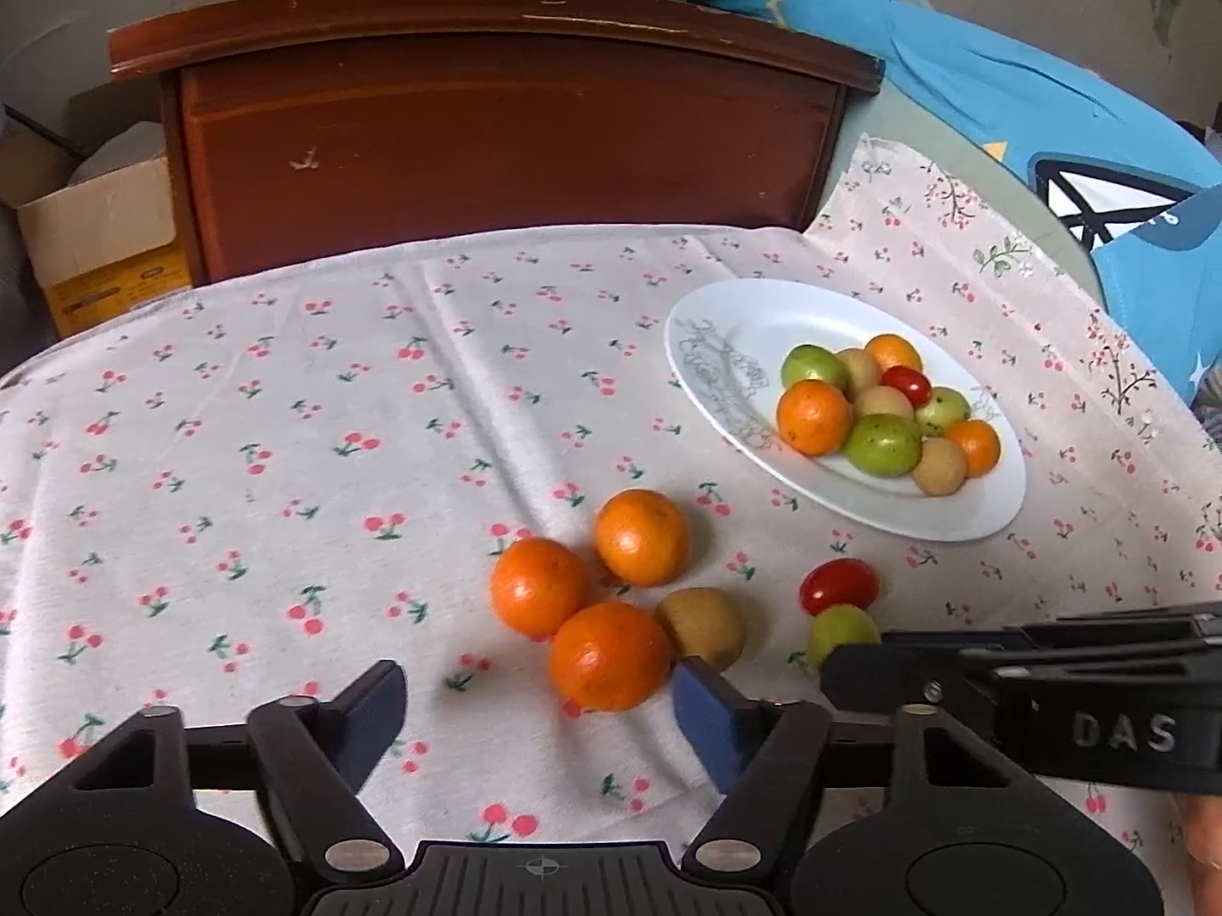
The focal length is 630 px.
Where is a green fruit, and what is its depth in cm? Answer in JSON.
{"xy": [839, 633], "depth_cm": 16.7}
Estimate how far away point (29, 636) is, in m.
0.16
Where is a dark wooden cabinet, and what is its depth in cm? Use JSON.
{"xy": [502, 128], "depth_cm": 30.8}
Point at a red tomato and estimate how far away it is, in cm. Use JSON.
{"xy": [839, 585], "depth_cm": 19.8}
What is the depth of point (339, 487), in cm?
22.5
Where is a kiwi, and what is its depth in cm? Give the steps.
Position in the image: (704, 627)
Endpoints: (684, 588), (733, 664)
Size in the image = √((733 - 684)² + (664 - 588)²) = 90 px
Actual size ≈ 2.7 cm
Distance from the camera = focal length × actual size / size in the image = 630 × 2.7 / 90 = 18.9 cm
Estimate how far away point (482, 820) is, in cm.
15.2
